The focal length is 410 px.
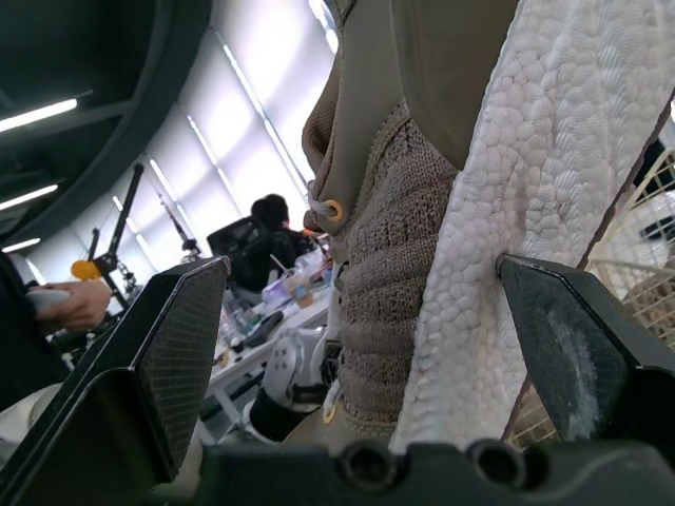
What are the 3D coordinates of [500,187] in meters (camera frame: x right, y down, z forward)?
(0.038, -0.015, 0.094)

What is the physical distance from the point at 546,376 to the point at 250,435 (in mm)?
349

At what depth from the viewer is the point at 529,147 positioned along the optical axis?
0.305 ft

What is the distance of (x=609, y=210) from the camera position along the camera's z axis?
9.7cm

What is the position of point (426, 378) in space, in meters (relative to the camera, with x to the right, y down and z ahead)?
(0.023, 0.031, 0.102)

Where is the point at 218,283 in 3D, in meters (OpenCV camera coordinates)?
(-0.028, 0.007, 0.099)

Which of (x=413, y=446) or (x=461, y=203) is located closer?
(x=413, y=446)

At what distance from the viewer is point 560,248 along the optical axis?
0.099 meters

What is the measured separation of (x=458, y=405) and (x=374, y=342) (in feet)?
0.086

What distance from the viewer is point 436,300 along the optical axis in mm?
100

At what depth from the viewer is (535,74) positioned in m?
0.091

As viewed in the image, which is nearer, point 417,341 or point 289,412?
point 417,341

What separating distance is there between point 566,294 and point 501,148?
37 millimetres

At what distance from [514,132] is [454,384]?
6.2cm

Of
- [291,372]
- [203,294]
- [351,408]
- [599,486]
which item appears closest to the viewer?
[599,486]

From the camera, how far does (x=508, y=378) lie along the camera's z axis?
0.352 ft

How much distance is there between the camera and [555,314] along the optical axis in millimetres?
77

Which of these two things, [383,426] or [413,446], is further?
[383,426]

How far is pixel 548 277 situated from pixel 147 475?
79mm

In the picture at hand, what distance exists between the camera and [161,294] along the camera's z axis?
2.91 inches

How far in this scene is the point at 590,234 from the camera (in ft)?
0.322

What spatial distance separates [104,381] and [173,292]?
20 mm

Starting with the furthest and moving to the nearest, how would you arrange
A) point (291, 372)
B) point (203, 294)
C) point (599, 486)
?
point (291, 372) → point (203, 294) → point (599, 486)
